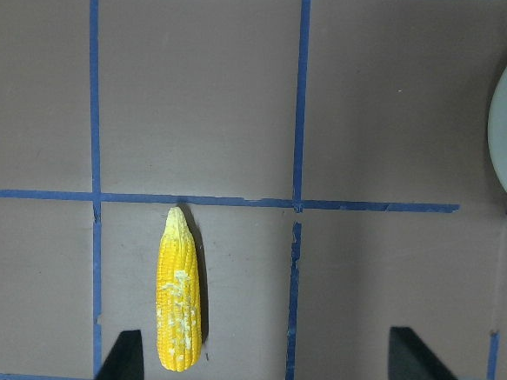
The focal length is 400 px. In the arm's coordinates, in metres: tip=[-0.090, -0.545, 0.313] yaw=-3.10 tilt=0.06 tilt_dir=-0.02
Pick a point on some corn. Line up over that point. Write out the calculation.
Corn: pixel (179, 292)
Going straight down, the gripper lands at: (257, 214)
Error right in the image ≈ -0.088 m
Error up in the image ≈ -0.084 m
Image right, in the arm's axes = (cos(yaw), sin(yaw)) = (cos(-3.10), sin(-3.10)) = (-0.999, -0.042)
Image up, in the arm's axes = (-sin(yaw), cos(yaw)) = (0.042, -0.999)
Move = error right · image right + error up · image up = -0.088 · (-0.999, -0.042) + (-0.084) · (0.042, -0.999) = (0.084, 0.088) m
Goal = tip + move = (-0.090, -0.545) + (0.084, 0.088) = (-0.006, -0.457) m
Distance to move = √(0.084² + 0.088²) = 0.122 m
Lined up before the move (within 0.02 m)? 0.122 ≥ 0.02, so no
